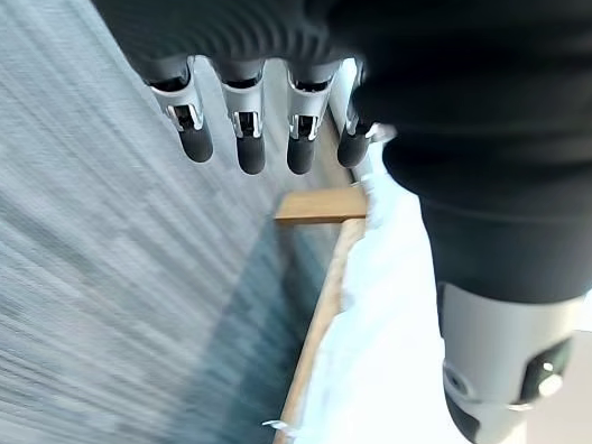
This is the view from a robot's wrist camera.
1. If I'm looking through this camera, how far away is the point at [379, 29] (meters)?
0.063 meters
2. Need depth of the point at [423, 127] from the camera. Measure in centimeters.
7.1 centimeters
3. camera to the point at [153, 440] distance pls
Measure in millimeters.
814 millimeters
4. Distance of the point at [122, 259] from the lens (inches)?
29.8 inches
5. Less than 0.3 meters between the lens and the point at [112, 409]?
nope
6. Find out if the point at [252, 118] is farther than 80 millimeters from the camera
yep
